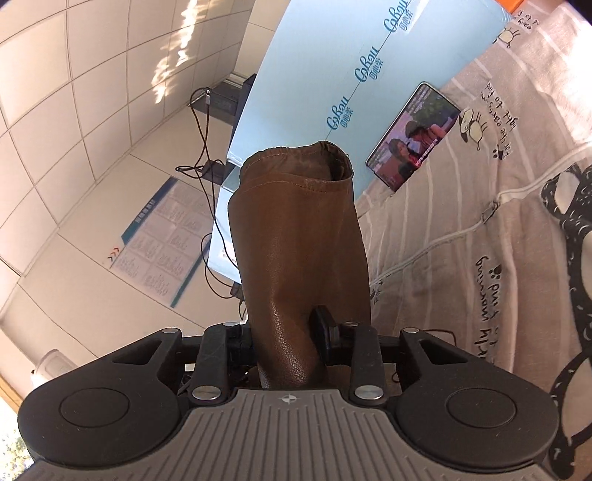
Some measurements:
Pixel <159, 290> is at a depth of 2.12 meters.
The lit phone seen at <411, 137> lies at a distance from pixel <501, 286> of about 0.27 meters.
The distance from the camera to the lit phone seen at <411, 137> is 0.33 meters.
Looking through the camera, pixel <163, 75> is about 2.33 meters away.
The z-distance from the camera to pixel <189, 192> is 2.64 meters.
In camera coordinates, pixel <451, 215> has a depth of 0.21 meters.
